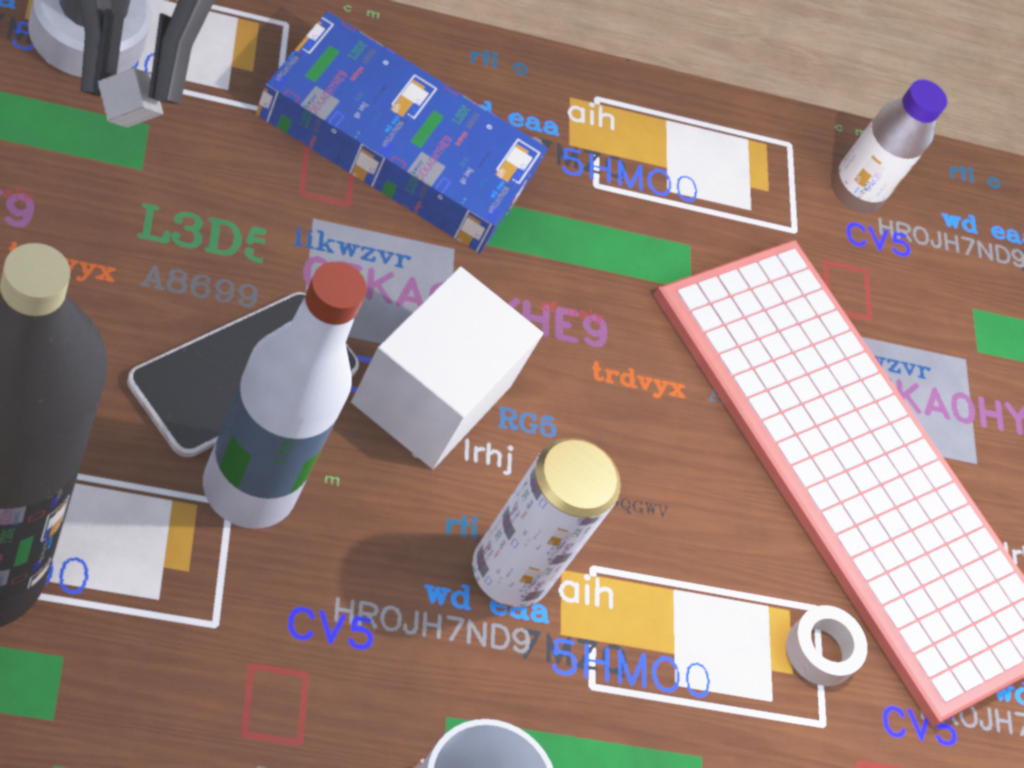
Prompt: What is the range offset of the box @ (x=401, y=131) behind the bottle @ (x=40, y=415) (feet)?
Response: 1.4 ft

Prompt: Which is closer to where the photo was taken from, pixel (x=52, y=615) or the cube @ (x=128, y=98)?
Response: the cube @ (x=128, y=98)

Prompt: How far into the scene is pixel (x=95, y=489), counting from the camera (feet)?
Response: 4.1 ft

Prompt: Check: pixel (x=125, y=30) nearer than 7 ft to camera?
Response: yes

Prompt: What is the true 3D distance from pixel (x=125, y=30) to the box @ (x=401, y=131) (feet)?
Response: 0.7 ft

Prompt: What distance is pixel (x=432, y=391) from the camera at (feet)?
Response: 4.2 ft

Prompt: Please tell me the depth of pixel (x=248, y=338) as seen from the camera. (in feet)
Response: 4.3 ft

Prompt: Range to pixel (x=13, y=10) (feet)?
Response: 4.6 ft

